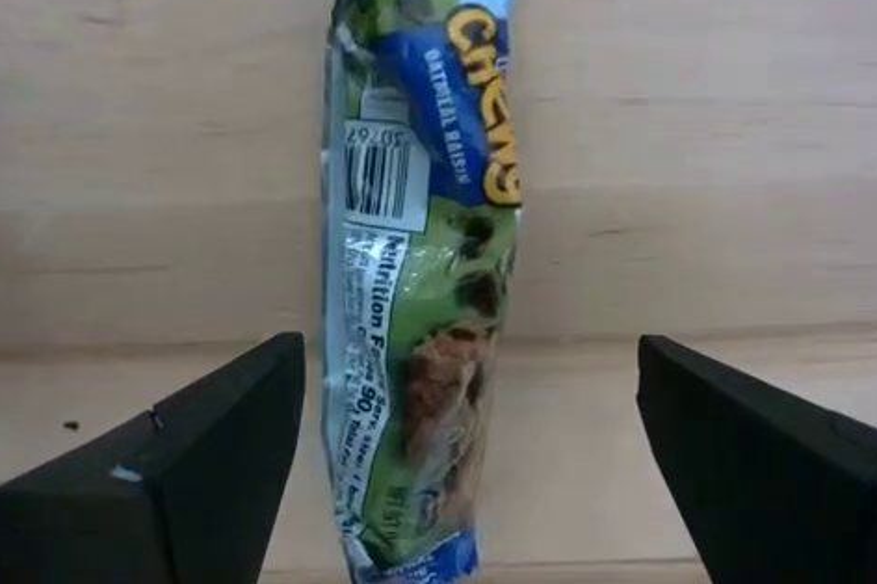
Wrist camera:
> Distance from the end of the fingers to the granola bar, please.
22 mm.
